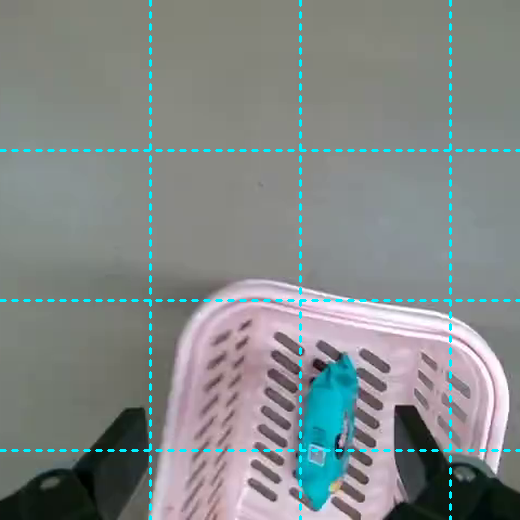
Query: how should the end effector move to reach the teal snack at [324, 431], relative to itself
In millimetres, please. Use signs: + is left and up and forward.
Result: [-31, -110, 184]
